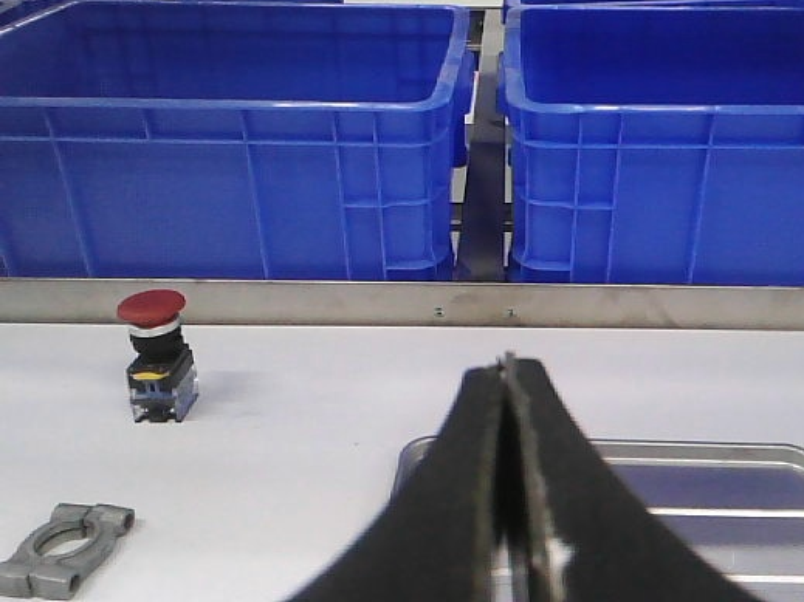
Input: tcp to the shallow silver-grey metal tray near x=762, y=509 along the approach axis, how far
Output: 22.1 cm
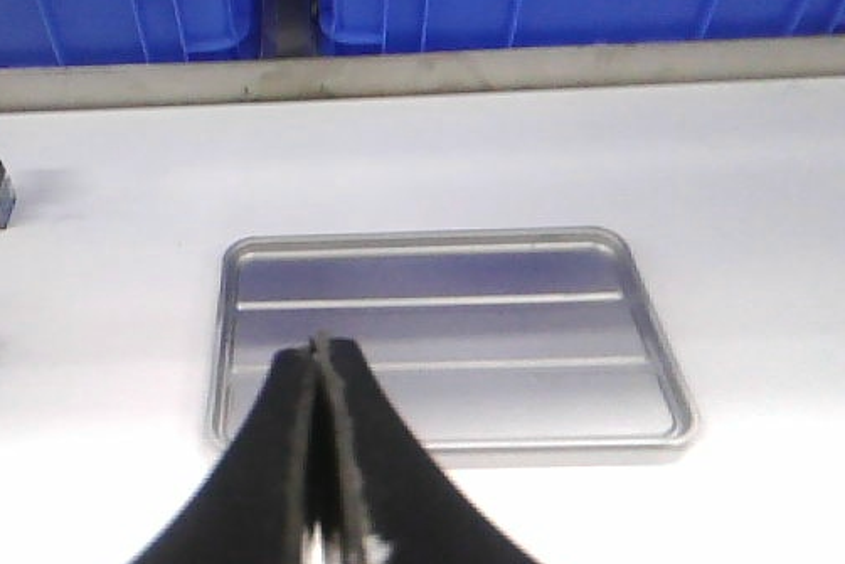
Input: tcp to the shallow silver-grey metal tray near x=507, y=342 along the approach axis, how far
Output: 28.3 cm
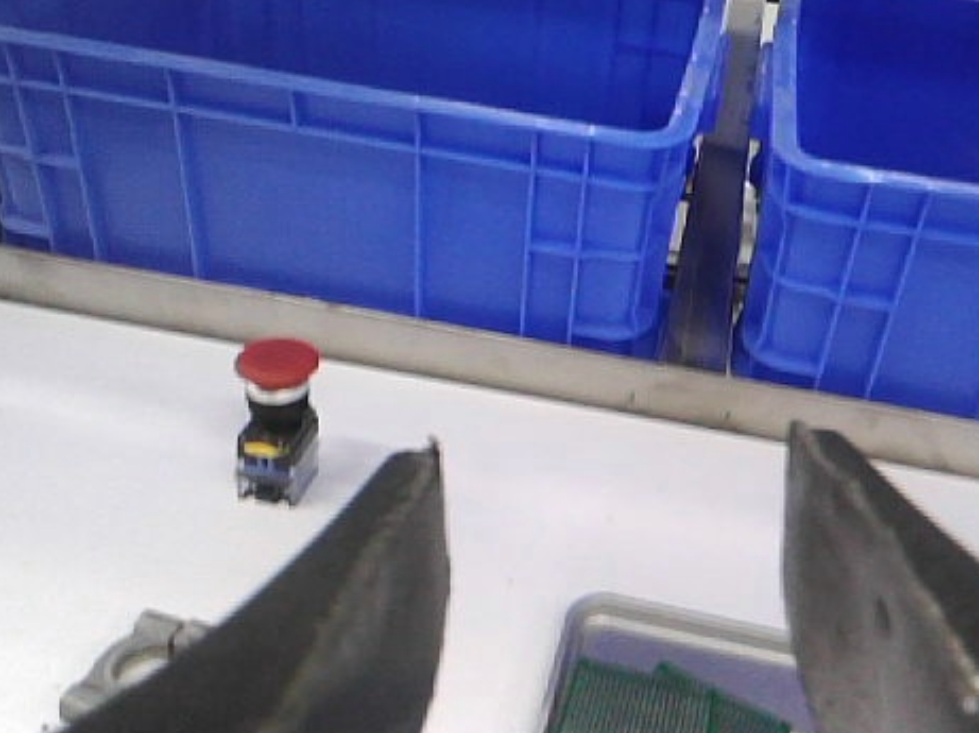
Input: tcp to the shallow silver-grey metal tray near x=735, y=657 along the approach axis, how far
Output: 26.3 cm
